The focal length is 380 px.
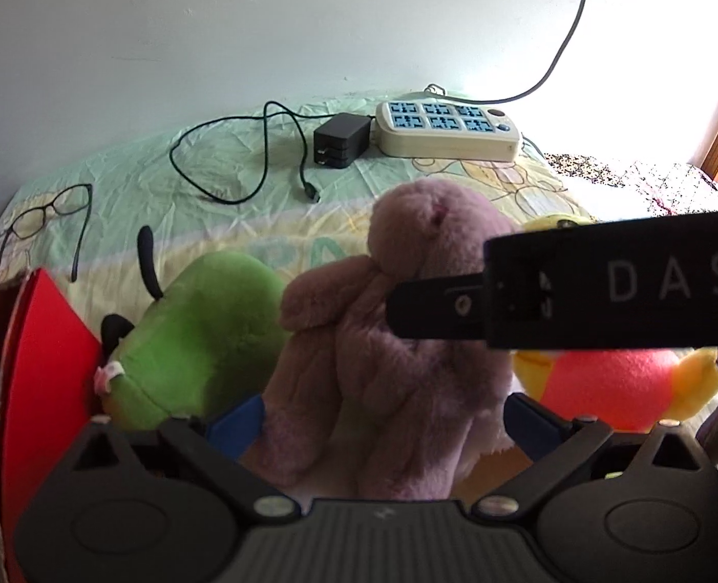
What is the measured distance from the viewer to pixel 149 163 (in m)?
0.408

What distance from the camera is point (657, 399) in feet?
0.490

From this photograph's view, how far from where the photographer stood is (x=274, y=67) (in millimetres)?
452

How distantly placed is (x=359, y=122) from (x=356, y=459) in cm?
34.3

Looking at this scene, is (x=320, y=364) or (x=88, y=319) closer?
(x=320, y=364)

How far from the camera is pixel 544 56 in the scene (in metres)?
0.507

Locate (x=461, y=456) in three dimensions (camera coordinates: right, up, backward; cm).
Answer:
(4.6, -7.6, -15.9)

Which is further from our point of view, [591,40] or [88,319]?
[591,40]

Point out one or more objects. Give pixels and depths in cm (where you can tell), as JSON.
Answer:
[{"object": "red cardboard box", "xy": [33, 372]}, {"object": "mauve plush bear", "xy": [384, 376], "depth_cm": 13.7}, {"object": "green plush", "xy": [197, 331], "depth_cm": 17.0}, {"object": "black bar", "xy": [581, 295]}, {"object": "pink shirt", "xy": [627, 377], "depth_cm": 15.7}]

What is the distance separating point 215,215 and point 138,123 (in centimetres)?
27.4

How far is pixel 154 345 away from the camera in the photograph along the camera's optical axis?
0.157 metres

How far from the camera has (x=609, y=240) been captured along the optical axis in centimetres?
4.7

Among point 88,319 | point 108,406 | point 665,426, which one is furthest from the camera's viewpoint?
point 88,319

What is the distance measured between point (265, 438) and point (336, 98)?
0.506m

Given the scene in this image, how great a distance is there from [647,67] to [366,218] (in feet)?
2.493

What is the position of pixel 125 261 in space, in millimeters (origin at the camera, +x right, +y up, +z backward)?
(-213, 29, -300)

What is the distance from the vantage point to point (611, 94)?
1.914ft

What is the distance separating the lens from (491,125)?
0.396m
